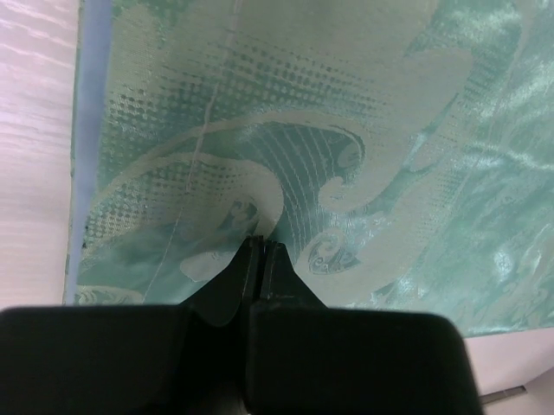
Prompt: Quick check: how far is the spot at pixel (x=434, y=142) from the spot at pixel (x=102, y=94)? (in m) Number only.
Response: 0.12

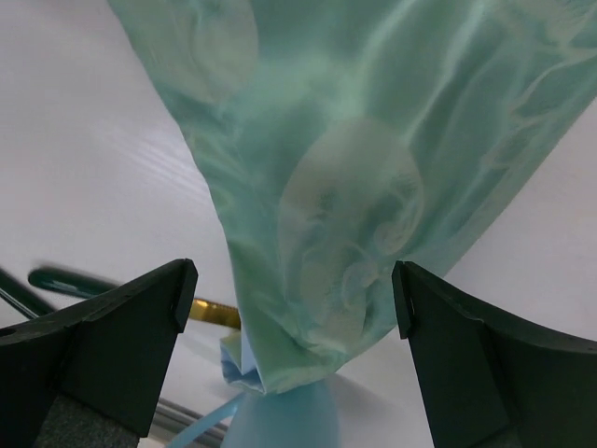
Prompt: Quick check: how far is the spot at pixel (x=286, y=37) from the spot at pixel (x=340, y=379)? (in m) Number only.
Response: 0.23

